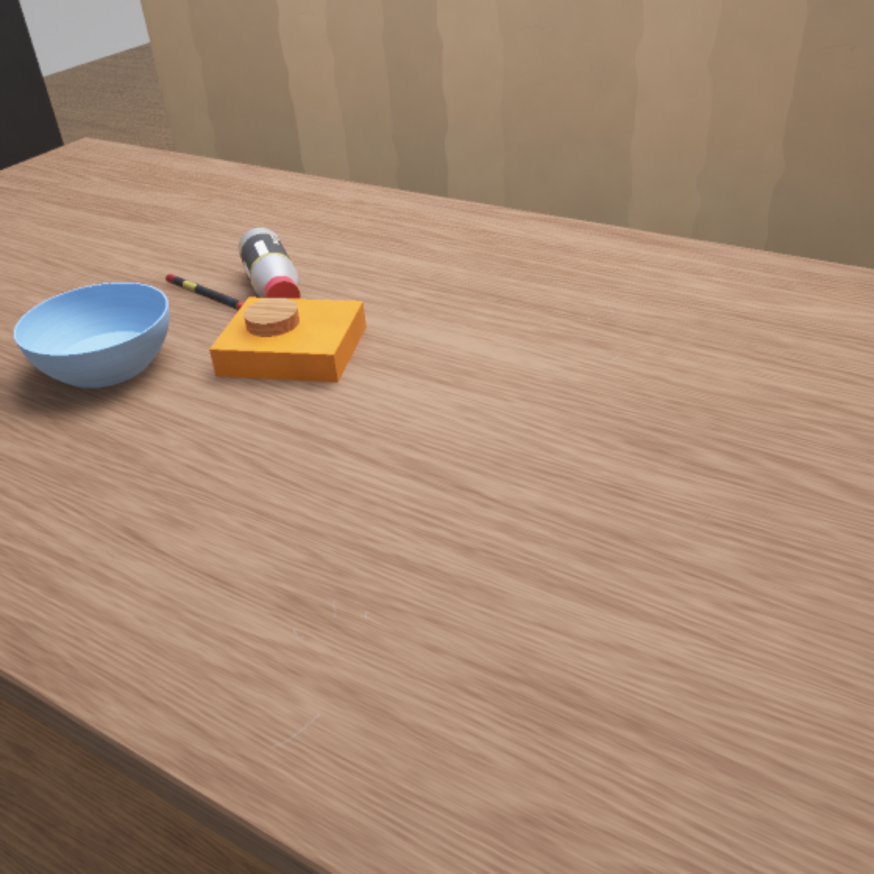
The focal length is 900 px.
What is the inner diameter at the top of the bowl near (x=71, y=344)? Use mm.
120 mm
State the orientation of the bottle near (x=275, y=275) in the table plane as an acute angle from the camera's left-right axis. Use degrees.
70 degrees
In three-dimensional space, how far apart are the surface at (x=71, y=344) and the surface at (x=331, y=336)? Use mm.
237 mm
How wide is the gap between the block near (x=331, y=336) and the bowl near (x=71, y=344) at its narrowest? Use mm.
43 mm
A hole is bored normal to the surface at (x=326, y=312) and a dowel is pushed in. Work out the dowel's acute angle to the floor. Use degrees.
90 degrees
